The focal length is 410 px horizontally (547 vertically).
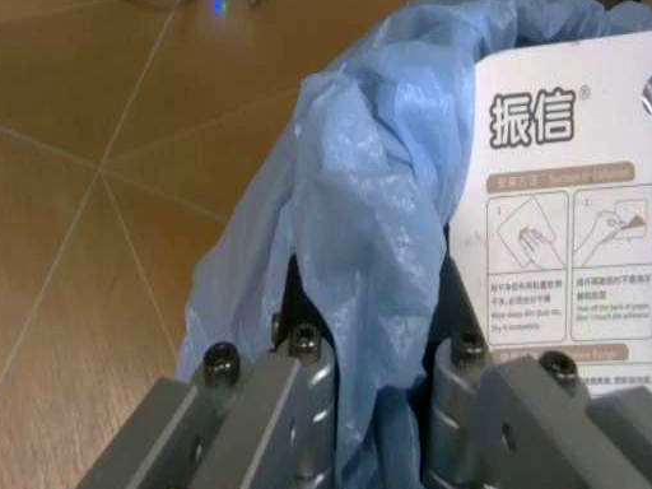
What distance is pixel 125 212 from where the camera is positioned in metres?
0.347

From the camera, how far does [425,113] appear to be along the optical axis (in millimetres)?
101

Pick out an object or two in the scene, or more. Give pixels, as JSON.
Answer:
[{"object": "trash bin", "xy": [350, 269]}]

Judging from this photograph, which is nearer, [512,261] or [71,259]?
[512,261]

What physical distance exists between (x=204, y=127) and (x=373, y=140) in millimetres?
333

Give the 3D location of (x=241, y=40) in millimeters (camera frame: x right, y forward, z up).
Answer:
(-92, 450, 167)

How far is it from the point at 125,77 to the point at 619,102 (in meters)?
0.402

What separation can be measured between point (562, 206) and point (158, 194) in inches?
12.95

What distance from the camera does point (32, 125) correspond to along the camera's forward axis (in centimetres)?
34.8

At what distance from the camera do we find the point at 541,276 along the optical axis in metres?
0.111

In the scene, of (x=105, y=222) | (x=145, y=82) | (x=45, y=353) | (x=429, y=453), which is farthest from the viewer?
(x=145, y=82)

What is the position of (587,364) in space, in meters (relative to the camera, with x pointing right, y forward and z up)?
(0.071, 0.110, -0.025)

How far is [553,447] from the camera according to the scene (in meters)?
0.064

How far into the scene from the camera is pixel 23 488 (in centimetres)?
26.8

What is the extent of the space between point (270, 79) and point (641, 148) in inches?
15.15

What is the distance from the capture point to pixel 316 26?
492 millimetres

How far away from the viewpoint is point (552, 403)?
0.069 metres

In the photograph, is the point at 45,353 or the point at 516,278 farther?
the point at 45,353
